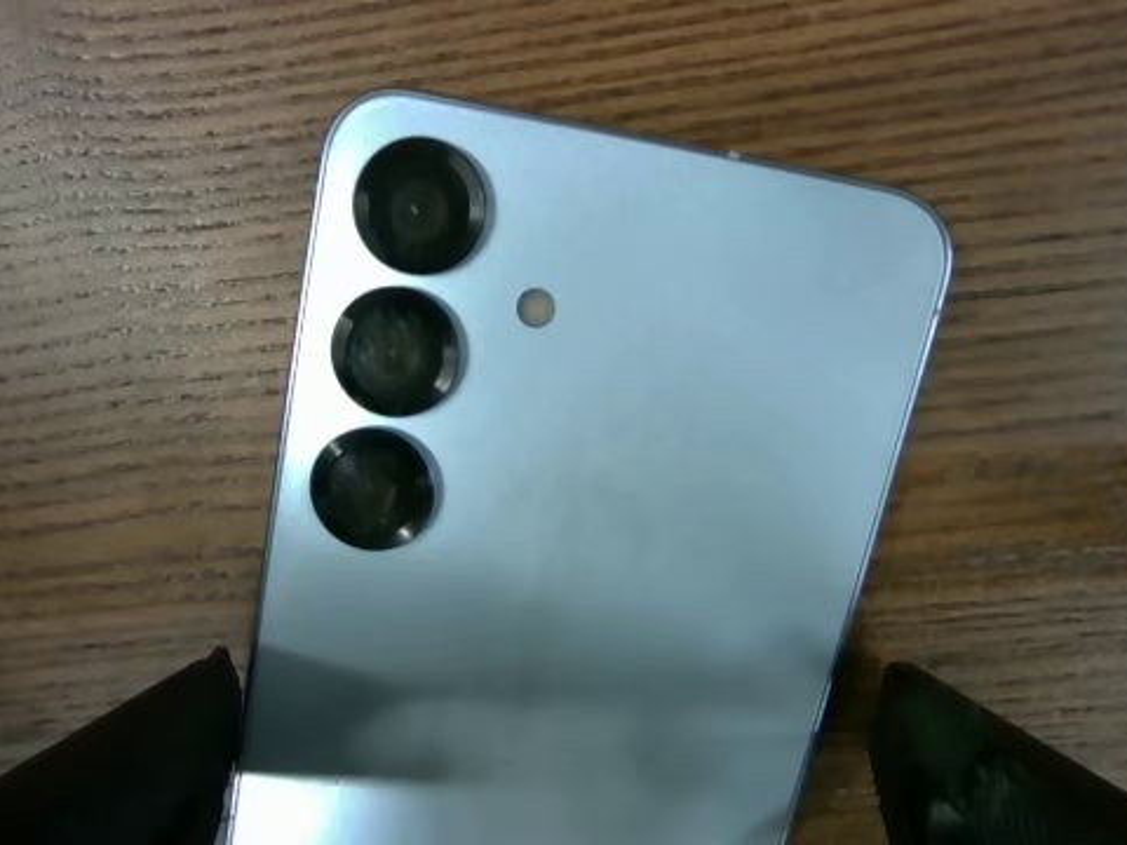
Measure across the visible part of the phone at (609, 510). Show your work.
True size: about 7.1 cm
Opposite edges: (281, 461), (870, 550)
Size in the image = sqrt((870 - 281)^2 + (550 - 461)^2) = 596 px
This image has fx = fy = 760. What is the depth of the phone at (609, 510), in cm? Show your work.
Distance from the camera = focal length * true size / size in the image = 760 * 7.1 / 596 = 9.1 cm
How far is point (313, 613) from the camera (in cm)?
9.3
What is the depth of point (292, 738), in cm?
9.6
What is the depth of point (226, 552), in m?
0.099
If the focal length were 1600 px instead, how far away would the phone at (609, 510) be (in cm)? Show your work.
Distance from the camera = focal length * true size / size in the image = 1600 * 7.1 / 596 = 19.1 cm
